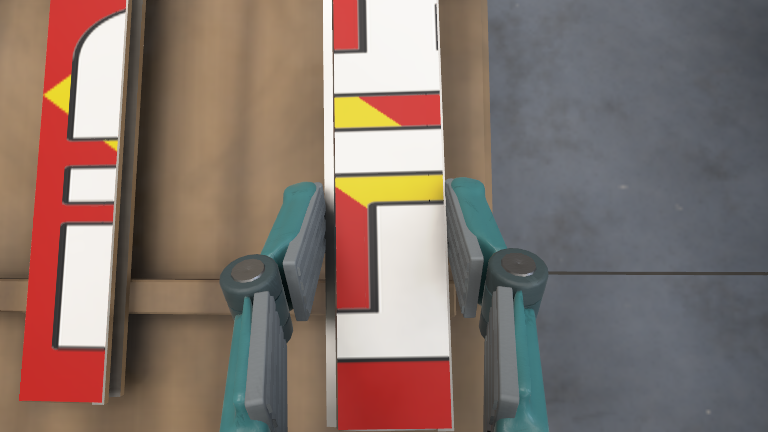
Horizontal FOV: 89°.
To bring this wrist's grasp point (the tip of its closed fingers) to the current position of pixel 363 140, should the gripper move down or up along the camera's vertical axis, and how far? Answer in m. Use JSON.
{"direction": "up", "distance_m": 0.032}

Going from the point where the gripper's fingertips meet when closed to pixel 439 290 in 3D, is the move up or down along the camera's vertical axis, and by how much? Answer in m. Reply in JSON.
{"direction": "down", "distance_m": 0.021}

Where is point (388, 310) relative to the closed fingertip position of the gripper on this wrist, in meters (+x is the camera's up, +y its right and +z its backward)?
(-0.028, 0.001, 0.000)

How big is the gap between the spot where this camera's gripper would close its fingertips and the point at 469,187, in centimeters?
3.2

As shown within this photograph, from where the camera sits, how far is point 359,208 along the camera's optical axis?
5.51 inches

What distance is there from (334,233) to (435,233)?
36 mm

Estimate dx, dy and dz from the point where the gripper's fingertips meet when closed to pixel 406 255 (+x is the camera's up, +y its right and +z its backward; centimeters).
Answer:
(-0.9, 0.8, -0.2)

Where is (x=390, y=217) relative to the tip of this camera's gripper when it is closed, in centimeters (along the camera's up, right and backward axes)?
(0.4, 0.2, -0.3)

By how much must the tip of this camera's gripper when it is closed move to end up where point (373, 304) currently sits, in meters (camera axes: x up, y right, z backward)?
(-0.026, -0.004, 0.000)

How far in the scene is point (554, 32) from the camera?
1.071 metres

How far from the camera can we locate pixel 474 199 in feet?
0.417

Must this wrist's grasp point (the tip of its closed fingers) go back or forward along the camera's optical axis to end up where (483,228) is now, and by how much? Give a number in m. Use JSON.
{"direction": "back", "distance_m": 0.023}

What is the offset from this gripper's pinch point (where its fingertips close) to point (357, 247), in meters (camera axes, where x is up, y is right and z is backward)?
(-0.006, -0.010, -0.002)

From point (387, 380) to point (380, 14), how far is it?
0.132m

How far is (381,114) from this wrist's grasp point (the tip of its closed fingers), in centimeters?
4.2

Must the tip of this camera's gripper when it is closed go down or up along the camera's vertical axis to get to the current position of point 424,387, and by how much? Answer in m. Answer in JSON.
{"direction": "down", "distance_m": 0.054}

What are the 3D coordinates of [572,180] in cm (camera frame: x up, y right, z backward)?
(9.3, 49.6, -103.3)

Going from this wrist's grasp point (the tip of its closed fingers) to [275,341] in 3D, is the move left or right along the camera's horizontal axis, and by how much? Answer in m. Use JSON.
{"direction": "left", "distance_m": 0.026}

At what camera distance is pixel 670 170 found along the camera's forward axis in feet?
3.342

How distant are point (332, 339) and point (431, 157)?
74 mm
